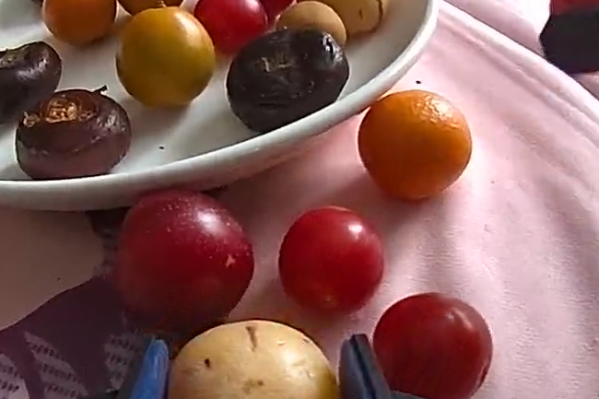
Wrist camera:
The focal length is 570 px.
Given a maximum jaw aperture of 2.1 centimetres, is the large orange at (416, 148) too wide to be grasped between the jaws?
A) Yes
B) No

A)

Measured from the camera, is the white plate at (165, 144) farther or closer than the dark red round tomato at (431, 344)?
A) closer
B) farther

B)

Which way must the white plate at (165, 144) move to reach the dark red round tomato at (431, 344), left or right?
A) left
B) right

B)

